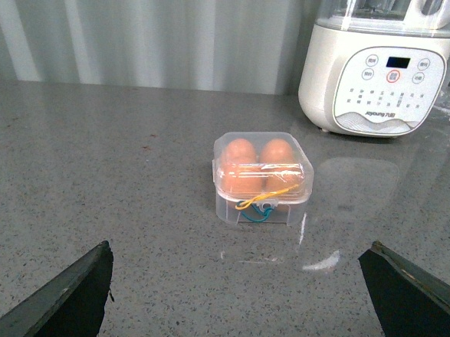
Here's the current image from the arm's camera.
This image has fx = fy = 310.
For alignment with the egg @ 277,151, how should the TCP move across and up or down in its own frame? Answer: right by 6.7 centimetres and down by 6.6 centimetres
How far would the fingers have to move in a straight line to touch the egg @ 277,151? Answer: 25.8 centimetres
